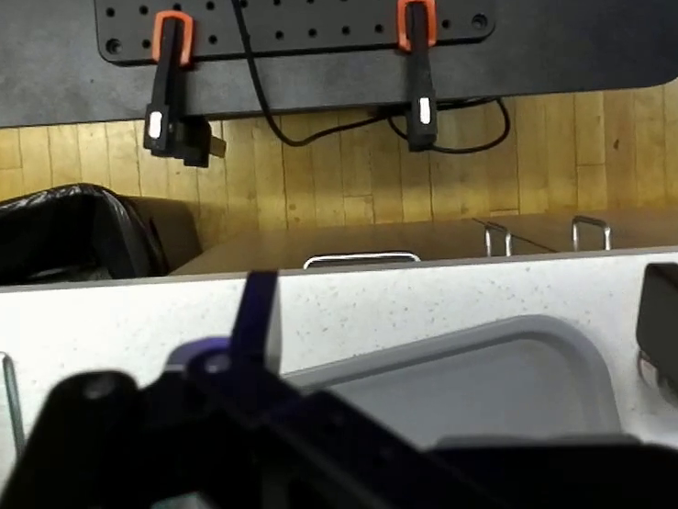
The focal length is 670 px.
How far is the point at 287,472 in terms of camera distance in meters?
0.093

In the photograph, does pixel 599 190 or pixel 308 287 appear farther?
pixel 599 190

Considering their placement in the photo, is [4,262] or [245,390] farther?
[4,262]

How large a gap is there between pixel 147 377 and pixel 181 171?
2.944ft

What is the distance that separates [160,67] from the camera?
47.6 centimetres

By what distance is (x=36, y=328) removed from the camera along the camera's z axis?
49.2cm

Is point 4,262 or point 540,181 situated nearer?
point 4,262

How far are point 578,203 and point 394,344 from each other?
962 mm

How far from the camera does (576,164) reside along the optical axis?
1.324 meters

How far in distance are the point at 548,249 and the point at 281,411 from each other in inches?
28.33

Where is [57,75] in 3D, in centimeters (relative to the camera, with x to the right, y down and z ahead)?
(-21.9, -13.9, 51.1)

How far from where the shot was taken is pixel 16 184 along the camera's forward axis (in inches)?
52.61

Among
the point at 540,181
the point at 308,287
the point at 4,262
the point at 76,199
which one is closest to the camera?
the point at 308,287

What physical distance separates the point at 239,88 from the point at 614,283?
315 mm

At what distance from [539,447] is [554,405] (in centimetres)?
43.0

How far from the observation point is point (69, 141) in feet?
4.351

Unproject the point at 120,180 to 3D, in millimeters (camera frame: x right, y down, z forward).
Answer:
(-440, -149, 1338)

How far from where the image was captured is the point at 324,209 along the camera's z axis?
4.408 ft

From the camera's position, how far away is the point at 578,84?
0.515 meters

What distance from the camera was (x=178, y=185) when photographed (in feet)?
4.398

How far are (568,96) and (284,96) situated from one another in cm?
95.1

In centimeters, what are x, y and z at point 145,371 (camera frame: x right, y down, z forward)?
(-14.2, 8.5, 49.5)

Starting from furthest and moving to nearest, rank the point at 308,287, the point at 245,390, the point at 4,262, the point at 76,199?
the point at 4,262 → the point at 76,199 → the point at 308,287 → the point at 245,390
